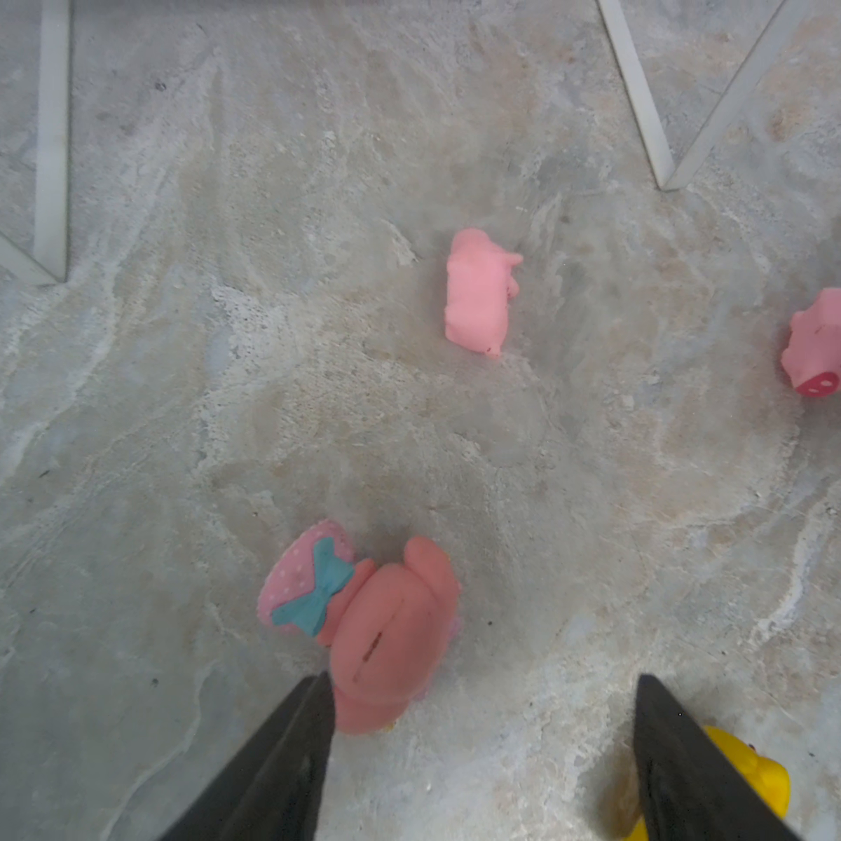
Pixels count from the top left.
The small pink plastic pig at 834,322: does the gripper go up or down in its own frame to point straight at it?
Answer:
Up
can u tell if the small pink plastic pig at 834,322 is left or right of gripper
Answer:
Right
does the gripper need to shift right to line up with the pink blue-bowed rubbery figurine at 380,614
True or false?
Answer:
False
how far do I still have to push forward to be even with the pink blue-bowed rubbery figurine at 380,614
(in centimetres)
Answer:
Roughly 4.1 cm
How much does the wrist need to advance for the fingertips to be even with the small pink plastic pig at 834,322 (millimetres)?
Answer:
Roughly 131 mm
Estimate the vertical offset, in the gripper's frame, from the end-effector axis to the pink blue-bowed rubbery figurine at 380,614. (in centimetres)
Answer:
Down by 2.4 cm
